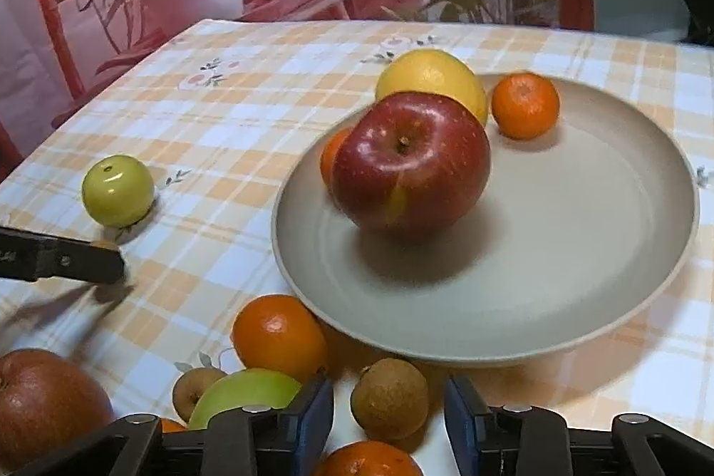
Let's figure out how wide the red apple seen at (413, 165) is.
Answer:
Best guess: 0.066 meters.
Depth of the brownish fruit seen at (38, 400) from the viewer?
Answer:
It's 0.166 meters away.
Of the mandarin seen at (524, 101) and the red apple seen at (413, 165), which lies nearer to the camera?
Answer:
That would be the red apple.
